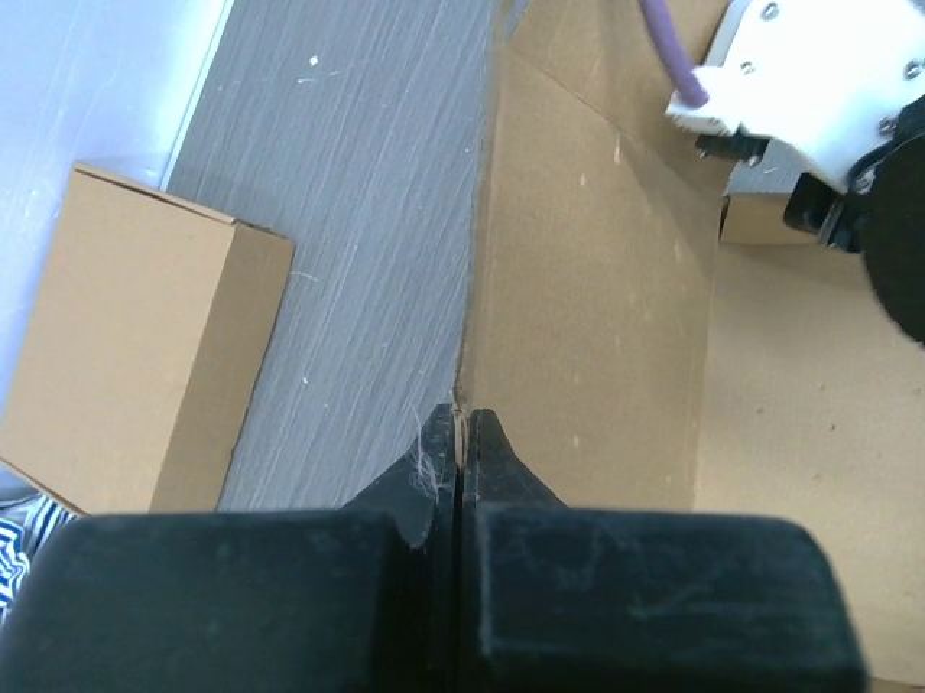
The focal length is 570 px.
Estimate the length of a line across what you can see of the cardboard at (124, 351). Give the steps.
Real span ≈ 19.3 cm
Endpoints: (31, 324), (252, 388)
Span in pixels = √((252 - 31)² + (388 - 324)²) = 230 px
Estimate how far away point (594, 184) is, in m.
0.20
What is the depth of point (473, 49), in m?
0.41
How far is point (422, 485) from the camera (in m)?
0.09
